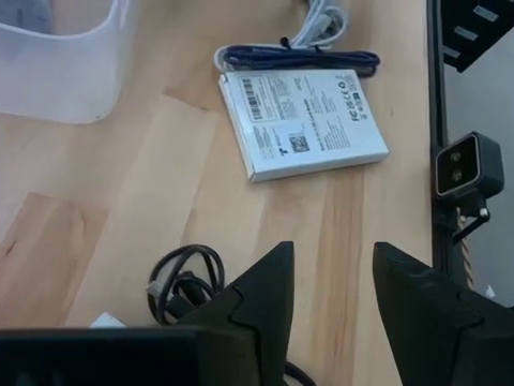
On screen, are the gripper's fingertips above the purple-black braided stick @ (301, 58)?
no

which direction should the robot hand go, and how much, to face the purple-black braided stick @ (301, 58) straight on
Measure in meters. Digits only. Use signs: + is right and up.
-0.013, 0.065

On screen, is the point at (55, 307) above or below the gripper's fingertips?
below

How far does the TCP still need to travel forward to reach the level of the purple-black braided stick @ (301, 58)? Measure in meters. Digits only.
0.217

